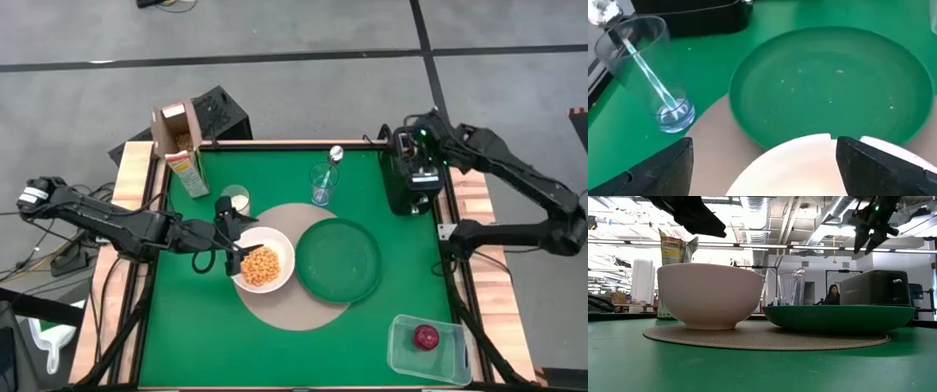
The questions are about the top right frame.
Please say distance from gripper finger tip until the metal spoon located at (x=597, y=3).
31.8 centimeters.
